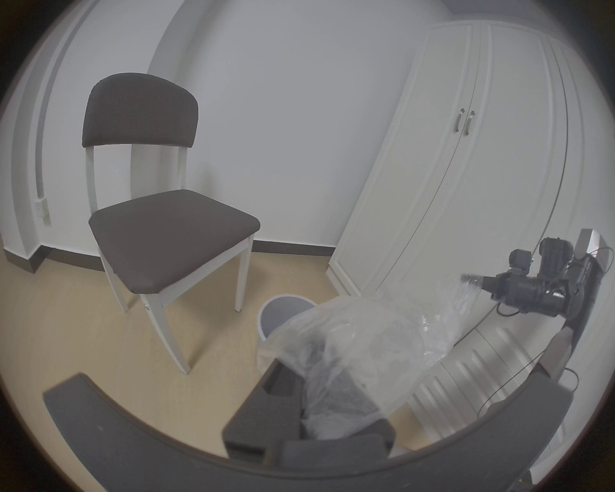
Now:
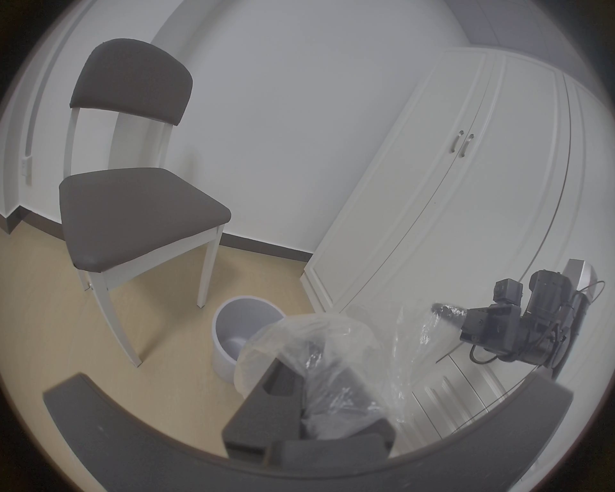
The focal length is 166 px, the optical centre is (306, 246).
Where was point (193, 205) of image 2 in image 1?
[225, 219]
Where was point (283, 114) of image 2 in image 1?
[287, 119]
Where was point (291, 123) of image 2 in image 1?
[297, 126]
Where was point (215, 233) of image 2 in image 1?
[248, 242]
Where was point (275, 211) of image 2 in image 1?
[295, 212]
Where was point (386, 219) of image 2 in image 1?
[402, 205]
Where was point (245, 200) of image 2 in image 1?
[264, 205]
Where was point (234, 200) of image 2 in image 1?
[254, 207]
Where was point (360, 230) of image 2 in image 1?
[379, 219]
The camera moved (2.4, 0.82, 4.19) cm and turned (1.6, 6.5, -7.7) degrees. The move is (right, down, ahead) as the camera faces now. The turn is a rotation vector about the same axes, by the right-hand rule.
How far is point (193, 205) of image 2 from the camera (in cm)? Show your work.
Match in image 1: (225, 219)
Lens distortion: too large to triangulate
Depth by eye ~ 36.1 cm
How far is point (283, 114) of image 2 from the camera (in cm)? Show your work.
Match in image 1: (287, 119)
Lens distortion: too large to triangulate
Depth by eye ~ 67.8 cm
